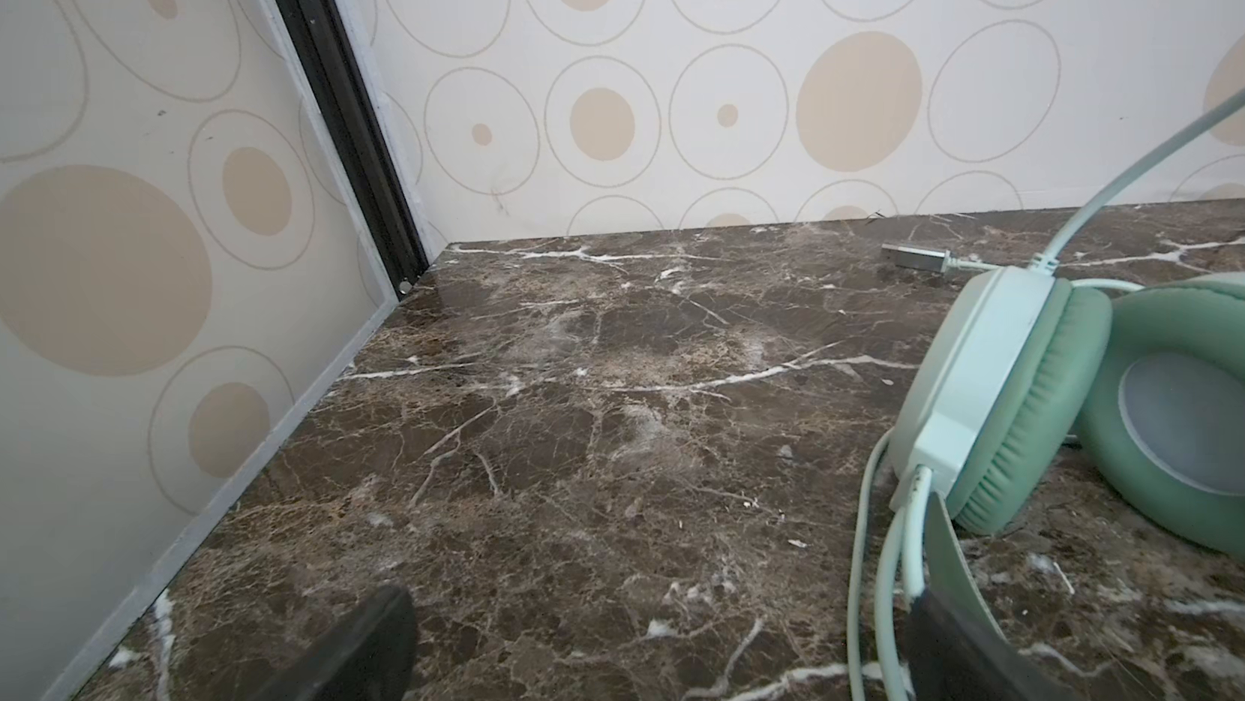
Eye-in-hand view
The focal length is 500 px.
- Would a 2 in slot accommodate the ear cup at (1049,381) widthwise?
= yes
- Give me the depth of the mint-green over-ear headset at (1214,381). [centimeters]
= 19.3
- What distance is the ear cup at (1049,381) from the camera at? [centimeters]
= 17.6
